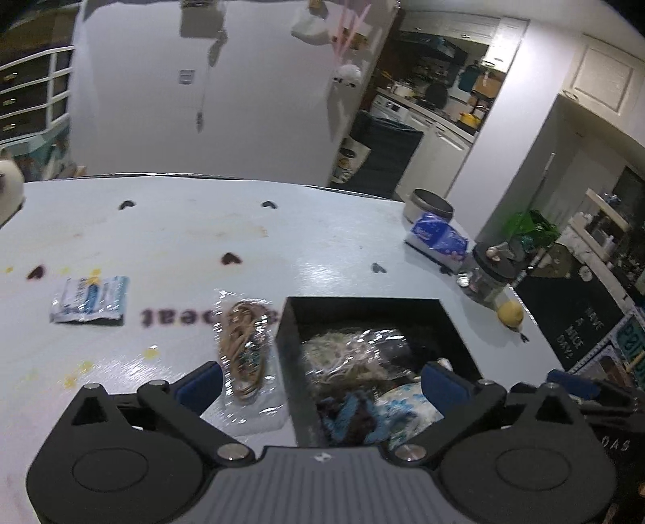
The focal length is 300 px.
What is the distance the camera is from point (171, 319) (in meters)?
0.309

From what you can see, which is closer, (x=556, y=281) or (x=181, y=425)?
(x=181, y=425)

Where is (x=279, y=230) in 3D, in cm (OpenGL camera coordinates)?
(-7.0, 10.6, -48.7)

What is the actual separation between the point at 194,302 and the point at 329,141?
41.82 inches

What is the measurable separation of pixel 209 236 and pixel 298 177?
0.927 metres

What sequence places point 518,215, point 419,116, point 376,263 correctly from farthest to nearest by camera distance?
1. point 419,116
2. point 518,215
3. point 376,263

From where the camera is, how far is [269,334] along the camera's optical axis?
332 mm

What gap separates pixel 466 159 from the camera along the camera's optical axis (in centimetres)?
176.4

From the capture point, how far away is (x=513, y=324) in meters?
0.486

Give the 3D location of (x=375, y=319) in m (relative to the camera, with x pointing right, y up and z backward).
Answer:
(0.063, -0.029, -0.353)

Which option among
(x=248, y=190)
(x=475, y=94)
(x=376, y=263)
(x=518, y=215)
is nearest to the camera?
(x=376, y=263)

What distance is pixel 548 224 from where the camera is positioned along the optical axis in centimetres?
150.9

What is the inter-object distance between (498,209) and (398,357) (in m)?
1.750

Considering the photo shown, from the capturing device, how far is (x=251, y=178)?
117.3cm

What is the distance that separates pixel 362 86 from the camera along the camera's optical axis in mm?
1001

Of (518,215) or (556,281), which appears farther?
(518,215)

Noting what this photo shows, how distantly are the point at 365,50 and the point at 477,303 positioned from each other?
1014mm

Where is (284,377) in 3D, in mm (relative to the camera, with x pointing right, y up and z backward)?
(-37, -84, -295)

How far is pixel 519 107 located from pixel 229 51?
1.646 meters

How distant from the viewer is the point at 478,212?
1717mm

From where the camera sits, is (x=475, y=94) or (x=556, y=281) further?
(x=475, y=94)

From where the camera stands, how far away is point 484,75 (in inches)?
60.32

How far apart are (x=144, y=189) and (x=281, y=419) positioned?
467 millimetres
